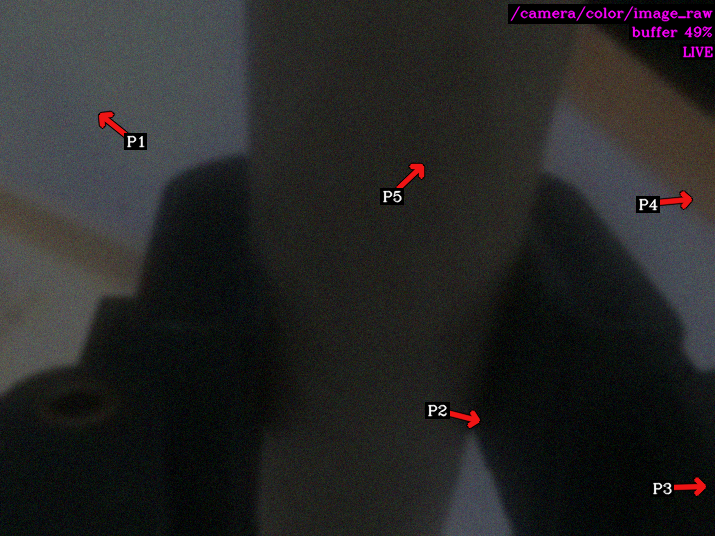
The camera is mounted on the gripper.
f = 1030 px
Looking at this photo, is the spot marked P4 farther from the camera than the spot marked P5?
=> yes
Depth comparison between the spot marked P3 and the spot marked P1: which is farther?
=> the spot marked P1
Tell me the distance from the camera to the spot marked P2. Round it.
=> approximately 0.10 m
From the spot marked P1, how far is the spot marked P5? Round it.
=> approximately 0.28 m
